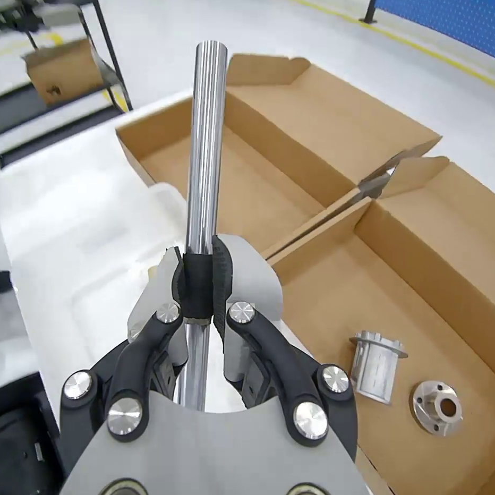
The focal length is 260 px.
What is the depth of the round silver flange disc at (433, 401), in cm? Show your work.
Real size ≈ 5.6 cm
Edge pixels: (427, 381), (445, 435)
Size in the image = √((445 − 427)² + (435 − 381)²) = 57 px
Depth = focal length × real size / size in the image = 260 × 5.6 / 57 = 25.5 cm
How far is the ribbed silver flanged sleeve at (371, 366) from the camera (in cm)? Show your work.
Real size ≈ 6.3 cm
Edge pixels: (361, 394), (383, 337)
Size in the image = √((383 − 361)² + (394 − 337)²) = 61 px
Depth = focal length × real size / size in the image = 260 × 6.3 / 61 = 26.9 cm
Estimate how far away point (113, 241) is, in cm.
37.8
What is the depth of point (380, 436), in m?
0.255
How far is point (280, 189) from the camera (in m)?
0.421
